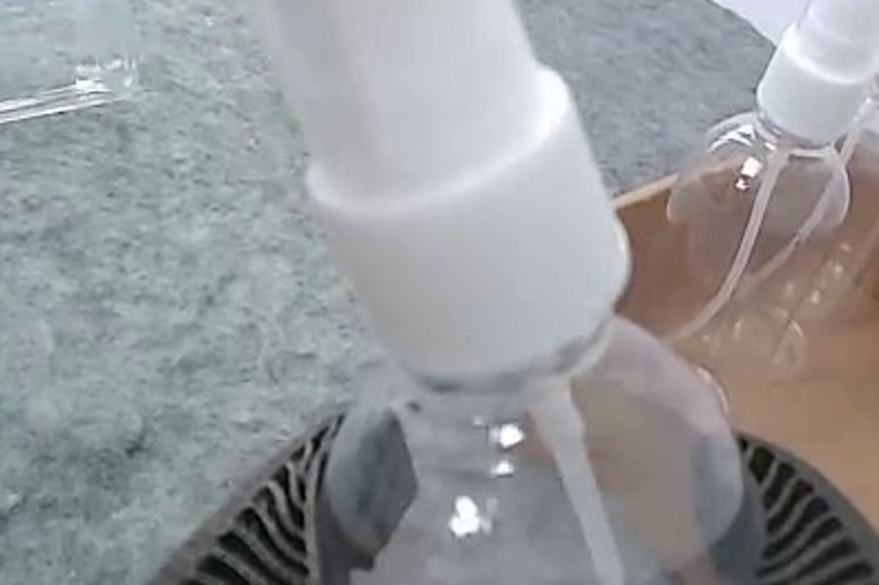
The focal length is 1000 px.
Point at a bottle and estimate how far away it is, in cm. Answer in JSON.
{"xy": [759, 199], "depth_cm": 25.7}
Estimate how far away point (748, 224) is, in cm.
26.2
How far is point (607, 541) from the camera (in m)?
0.091
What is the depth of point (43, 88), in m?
0.349
